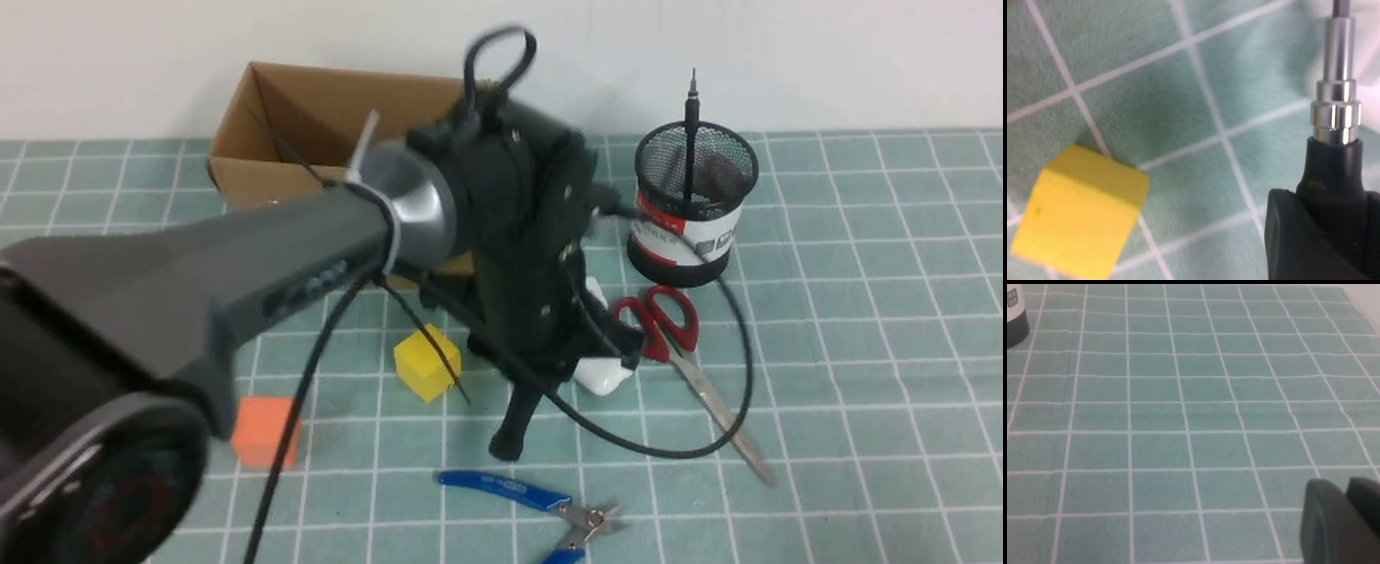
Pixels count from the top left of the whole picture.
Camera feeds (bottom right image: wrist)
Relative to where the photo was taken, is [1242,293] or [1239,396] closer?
[1239,396]

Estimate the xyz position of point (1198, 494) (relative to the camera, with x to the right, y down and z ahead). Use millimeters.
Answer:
(3, 52, 322)

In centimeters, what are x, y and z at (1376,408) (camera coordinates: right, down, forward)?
(17.1, -1.5, 42.4)

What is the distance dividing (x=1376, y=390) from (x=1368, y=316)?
24.2 centimetres

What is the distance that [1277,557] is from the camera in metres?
0.293

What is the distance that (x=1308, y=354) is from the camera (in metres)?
0.480

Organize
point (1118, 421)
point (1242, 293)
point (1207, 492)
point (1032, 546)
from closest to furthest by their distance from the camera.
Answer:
1. point (1032, 546)
2. point (1207, 492)
3. point (1118, 421)
4. point (1242, 293)

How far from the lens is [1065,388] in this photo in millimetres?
390

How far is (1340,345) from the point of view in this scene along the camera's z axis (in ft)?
1.643

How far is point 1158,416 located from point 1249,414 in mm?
81

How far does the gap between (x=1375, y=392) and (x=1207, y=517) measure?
0.235m

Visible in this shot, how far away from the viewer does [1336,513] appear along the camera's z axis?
0.318 feet

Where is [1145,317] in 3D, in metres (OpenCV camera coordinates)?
(-0.054, -0.121, 0.497)

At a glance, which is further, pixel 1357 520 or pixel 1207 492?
pixel 1207 492

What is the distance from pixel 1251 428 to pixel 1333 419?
0.080 metres

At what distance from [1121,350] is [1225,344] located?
113 millimetres

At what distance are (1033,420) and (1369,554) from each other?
32.2cm

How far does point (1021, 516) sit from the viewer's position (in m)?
0.290

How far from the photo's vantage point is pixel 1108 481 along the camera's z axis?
1.052 ft

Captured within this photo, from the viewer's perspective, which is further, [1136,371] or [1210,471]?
[1136,371]

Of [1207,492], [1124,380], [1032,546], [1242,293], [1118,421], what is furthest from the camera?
[1242,293]

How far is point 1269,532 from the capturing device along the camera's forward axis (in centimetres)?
30.6

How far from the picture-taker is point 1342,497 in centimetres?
10.5
